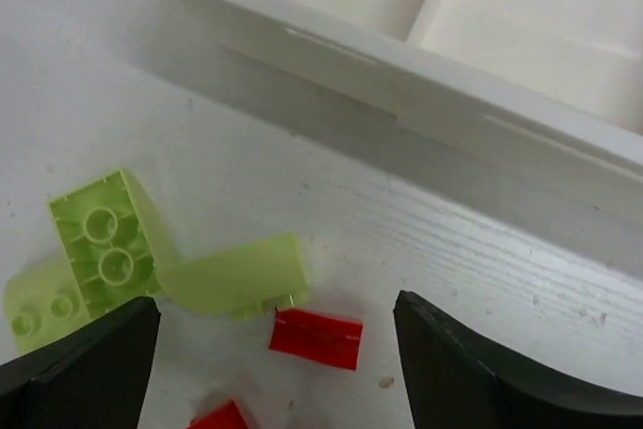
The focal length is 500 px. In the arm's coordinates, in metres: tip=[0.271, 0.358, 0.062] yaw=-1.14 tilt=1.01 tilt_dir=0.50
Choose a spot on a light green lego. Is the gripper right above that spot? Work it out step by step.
Light green lego: pixel (110, 228)
Going straight down, the gripper lands at: (279, 305)
Error right in the picture ≈ -0.061 m
Error up in the picture ≈ 0.027 m
Picture right, in the arm's axes = (cos(yaw), sin(yaw)) = (cos(-1.14), sin(-1.14)) = (0.418, -0.909)
Picture up, in the arm's axes = (-sin(yaw), cos(yaw)) = (0.909, 0.418)
Move = error right * picture right + error up * picture up = -0.061 * (0.418, -0.909) + 0.027 * (0.909, 0.418) = (-0.001, 0.067) m
New position = tip + move = (0.271, 0.358) + (-0.001, 0.067) = (0.270, 0.425) m
Length of the move = sqrt((-0.001)^2 + 0.067^2) = 0.067 m
Lined up (within 0.02 m)? 0.067 >= 0.02, so no
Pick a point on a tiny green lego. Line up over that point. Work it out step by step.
Tiny green lego: pixel (44, 307)
Going straight down, the gripper lands at: (279, 305)
Error right in the picture ≈ -0.086 m
Error up in the picture ≈ 0.000 m
Picture right, in the arm's axes = (cos(yaw), sin(yaw)) = (cos(-1.14), sin(-1.14)) = (0.418, -0.909)
Picture up, in the arm's axes = (-sin(yaw), cos(yaw)) = (0.909, 0.418)
Move = error right * picture right + error up * picture up = -0.086 * (0.418, -0.909) + 0.000 * (0.909, 0.418) = (-0.036, 0.078) m
New position = tip + move = (0.271, 0.358) + (-0.036, 0.078) = (0.235, 0.436) m
Length of the move = sqrt((-0.036)^2 + 0.078^2) = 0.086 m
Lined up to begin with (within 0.02 m)? 0.086 >= 0.02, so no
